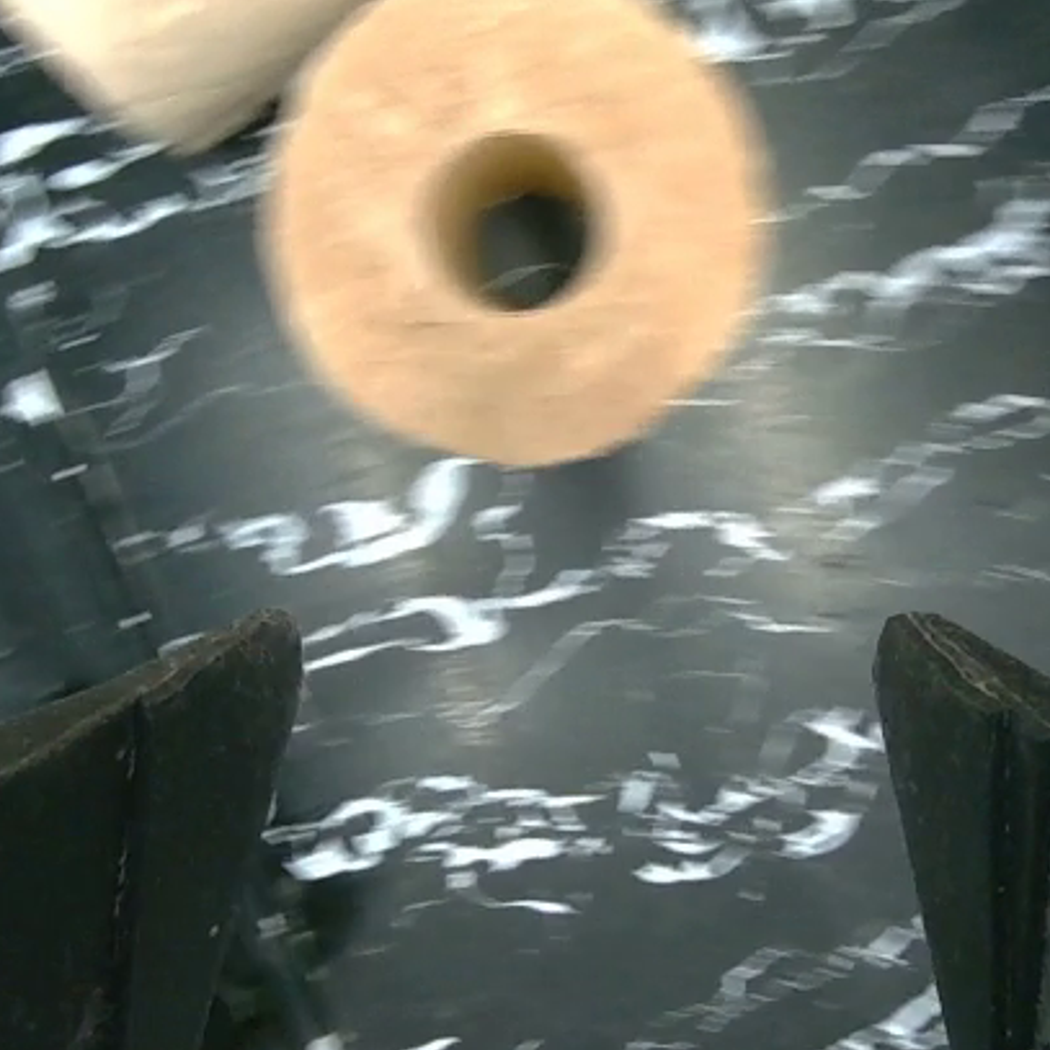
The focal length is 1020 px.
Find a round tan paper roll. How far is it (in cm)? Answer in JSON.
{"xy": [514, 73], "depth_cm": 22.2}
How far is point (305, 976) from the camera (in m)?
0.370
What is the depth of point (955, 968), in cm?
11.4
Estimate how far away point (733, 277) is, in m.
0.233
